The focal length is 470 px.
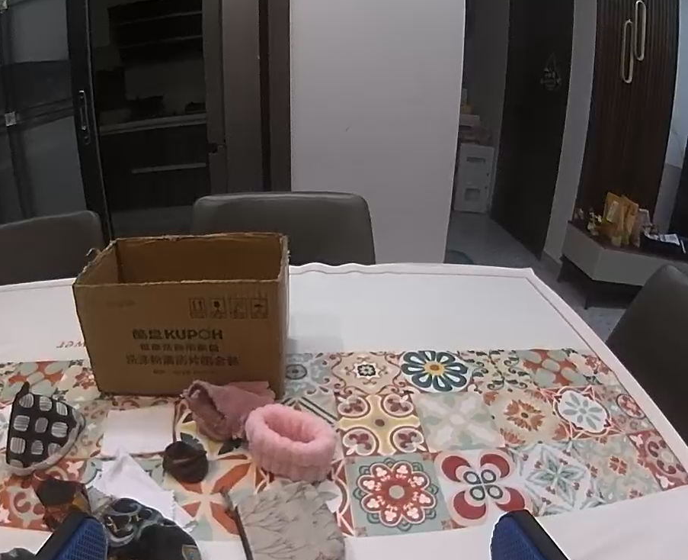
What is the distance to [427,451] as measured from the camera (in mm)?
455

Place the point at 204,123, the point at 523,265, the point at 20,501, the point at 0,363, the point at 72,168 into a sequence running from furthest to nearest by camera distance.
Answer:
1. the point at 204,123
2. the point at 523,265
3. the point at 72,168
4. the point at 0,363
5. the point at 20,501

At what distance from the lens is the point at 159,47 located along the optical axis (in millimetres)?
3172

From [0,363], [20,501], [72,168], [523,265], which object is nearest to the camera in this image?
[20,501]

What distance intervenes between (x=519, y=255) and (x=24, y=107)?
295.0cm

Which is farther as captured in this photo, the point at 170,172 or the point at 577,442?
the point at 170,172

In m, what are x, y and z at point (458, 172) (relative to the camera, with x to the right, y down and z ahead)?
(0.921, -0.887, 3.677)

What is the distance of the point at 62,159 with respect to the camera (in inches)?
61.17

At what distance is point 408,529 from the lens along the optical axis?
36.5cm

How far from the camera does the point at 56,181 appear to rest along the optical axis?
1584 mm

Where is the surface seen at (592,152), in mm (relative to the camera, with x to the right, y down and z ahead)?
(1438, -799, 2410)

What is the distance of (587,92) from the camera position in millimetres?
2340

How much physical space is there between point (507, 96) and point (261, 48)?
2.58 meters

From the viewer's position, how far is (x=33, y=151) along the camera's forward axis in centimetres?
150.9

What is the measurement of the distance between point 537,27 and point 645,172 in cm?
126.3

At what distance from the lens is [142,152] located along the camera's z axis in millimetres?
3275

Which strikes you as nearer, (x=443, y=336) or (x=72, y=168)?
(x=443, y=336)

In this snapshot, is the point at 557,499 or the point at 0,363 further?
the point at 0,363

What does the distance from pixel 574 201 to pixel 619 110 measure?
0.65m

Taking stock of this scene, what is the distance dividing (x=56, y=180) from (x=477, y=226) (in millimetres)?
2933

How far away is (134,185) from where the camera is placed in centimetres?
334.7

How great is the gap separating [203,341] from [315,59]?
126.0 cm

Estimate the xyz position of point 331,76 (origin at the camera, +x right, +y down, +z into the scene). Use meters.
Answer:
(-0.029, -0.686, 1.475)
